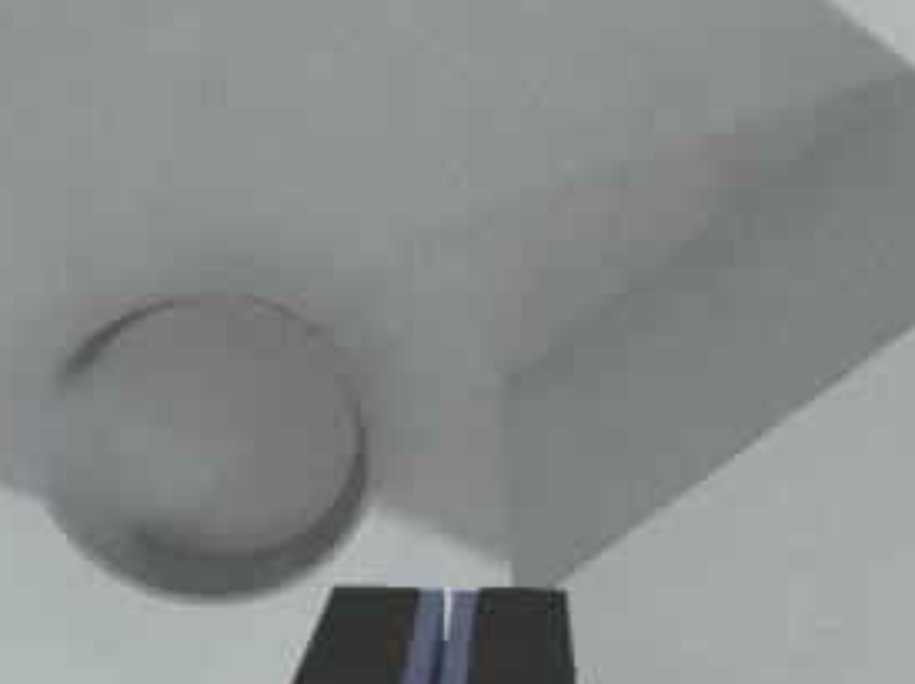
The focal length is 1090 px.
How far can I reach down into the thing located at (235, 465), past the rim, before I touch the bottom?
0.010 meters
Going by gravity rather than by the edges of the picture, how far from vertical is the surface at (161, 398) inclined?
90 degrees
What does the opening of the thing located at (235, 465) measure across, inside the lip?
0.057 meters
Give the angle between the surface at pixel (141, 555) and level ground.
73 degrees
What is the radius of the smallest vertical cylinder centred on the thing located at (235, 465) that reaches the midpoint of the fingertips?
0.046 meters
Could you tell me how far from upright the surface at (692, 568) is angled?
90 degrees
